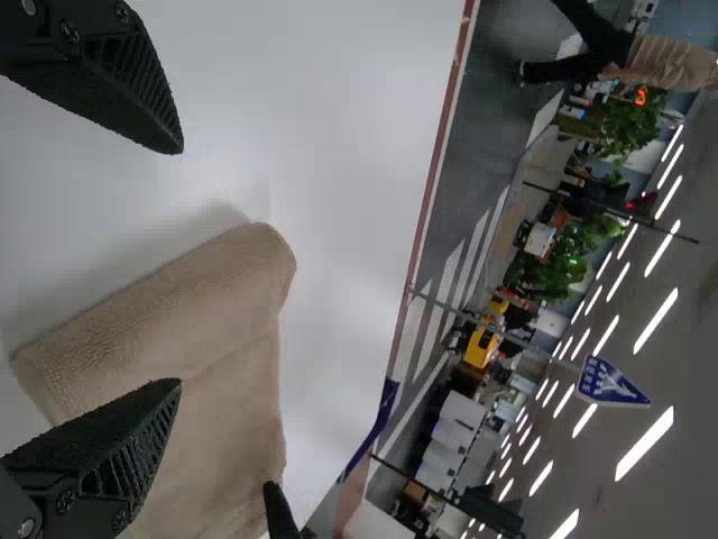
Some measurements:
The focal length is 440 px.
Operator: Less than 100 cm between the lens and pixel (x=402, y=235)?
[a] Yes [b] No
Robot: [a]
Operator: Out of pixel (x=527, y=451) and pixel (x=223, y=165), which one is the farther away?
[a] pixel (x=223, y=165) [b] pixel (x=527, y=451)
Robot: [b]
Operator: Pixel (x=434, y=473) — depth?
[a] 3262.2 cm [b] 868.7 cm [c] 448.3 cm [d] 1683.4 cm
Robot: [b]
